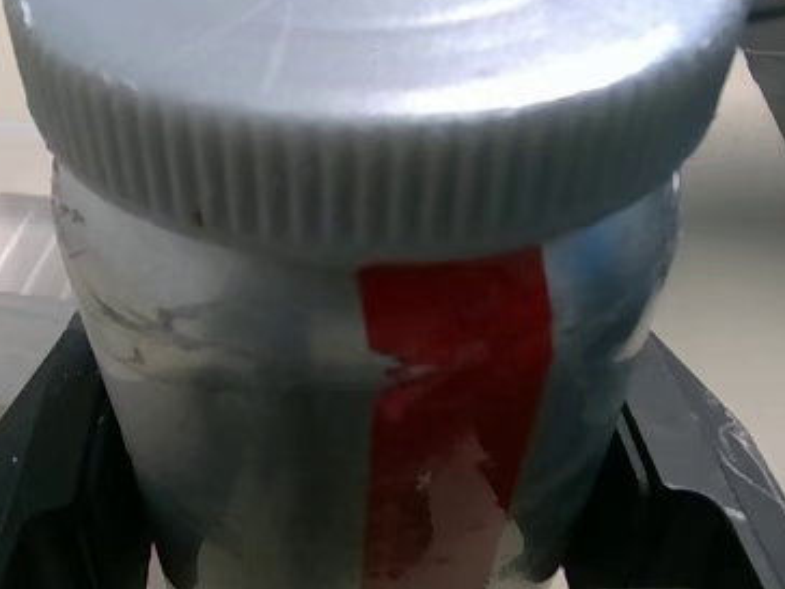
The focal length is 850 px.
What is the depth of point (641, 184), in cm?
5.6
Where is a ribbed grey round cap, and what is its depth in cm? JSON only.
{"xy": [408, 39], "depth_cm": 5.4}
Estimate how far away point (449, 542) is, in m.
0.075
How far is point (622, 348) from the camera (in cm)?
6.9
